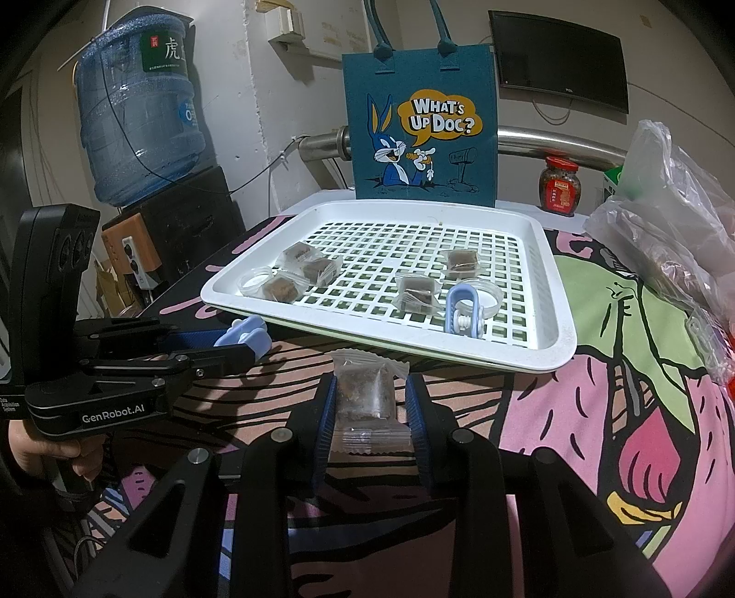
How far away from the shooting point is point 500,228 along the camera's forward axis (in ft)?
1.053

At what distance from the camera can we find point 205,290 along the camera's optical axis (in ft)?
0.794

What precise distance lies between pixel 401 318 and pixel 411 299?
1.7 centimetres

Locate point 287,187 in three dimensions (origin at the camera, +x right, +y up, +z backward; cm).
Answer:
(-18.1, 26.6, -56.4)

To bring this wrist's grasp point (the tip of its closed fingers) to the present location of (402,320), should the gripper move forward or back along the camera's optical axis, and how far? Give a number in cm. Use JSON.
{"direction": "forward", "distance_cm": 8.2}

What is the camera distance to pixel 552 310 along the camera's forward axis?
0.556 feet

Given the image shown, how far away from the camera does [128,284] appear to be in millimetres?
455

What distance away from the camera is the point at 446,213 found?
34.3 cm

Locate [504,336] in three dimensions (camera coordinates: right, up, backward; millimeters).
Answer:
(97, -20, -187)

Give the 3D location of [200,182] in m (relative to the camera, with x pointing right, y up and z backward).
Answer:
(-0.328, 0.245, -0.439)

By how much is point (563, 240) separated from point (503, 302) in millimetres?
197

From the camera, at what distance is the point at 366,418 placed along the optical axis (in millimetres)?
112

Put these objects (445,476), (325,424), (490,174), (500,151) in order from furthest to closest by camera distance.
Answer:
1. (500,151)
2. (490,174)
3. (325,424)
4. (445,476)

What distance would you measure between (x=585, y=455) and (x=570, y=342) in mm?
71

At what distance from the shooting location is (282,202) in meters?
0.562

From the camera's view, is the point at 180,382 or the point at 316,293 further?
the point at 316,293

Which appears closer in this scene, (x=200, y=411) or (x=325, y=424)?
(x=325, y=424)

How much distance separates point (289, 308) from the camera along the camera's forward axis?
197 millimetres

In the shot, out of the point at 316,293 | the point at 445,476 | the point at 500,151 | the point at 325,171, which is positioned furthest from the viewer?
the point at 325,171

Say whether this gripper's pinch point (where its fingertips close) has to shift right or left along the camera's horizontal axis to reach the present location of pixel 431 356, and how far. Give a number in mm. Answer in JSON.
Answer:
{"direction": "right", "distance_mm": 34}

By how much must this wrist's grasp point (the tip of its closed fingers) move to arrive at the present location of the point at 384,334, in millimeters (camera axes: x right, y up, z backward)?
(8, 21, -37)

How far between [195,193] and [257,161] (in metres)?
0.147

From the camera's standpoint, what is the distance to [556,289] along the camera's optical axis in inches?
7.23

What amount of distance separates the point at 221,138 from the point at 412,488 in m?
0.688

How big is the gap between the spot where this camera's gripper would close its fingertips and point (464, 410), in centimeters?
6.8

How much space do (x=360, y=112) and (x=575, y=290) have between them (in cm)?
43.1

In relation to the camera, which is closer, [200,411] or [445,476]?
[445,476]
